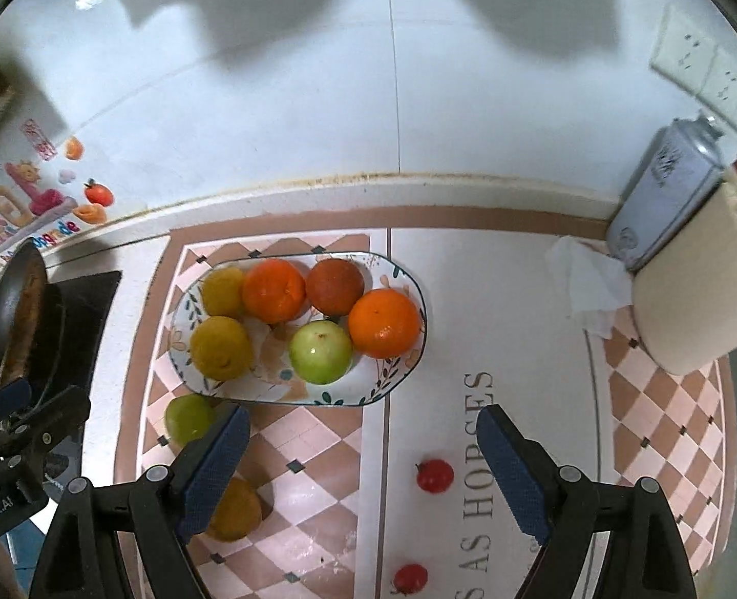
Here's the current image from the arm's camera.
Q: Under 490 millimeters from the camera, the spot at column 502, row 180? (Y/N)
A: Y
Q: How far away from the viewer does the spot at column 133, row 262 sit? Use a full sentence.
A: Seen from the camera, the spot at column 133, row 262 lies at a depth of 400 millimeters.
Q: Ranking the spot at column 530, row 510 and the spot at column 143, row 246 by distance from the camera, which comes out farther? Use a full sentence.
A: Comparing the spot at column 143, row 246 and the spot at column 530, row 510, the more distant object is the spot at column 143, row 246.
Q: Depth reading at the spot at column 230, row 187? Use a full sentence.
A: In camera coordinates, the spot at column 230, row 187 has a depth of 363 millimeters.
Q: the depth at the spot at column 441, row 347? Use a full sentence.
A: Along the camera's viewing axis, the spot at column 441, row 347 is 300 millimeters out.
